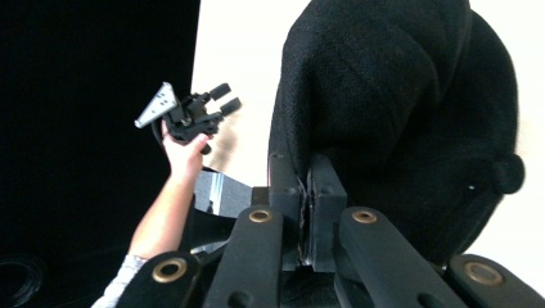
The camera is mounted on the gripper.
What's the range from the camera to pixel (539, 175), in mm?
About 263 millimetres
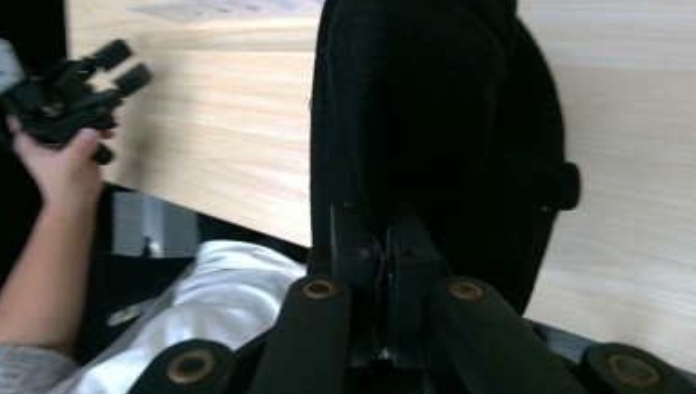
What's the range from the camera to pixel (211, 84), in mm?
About 447 millimetres
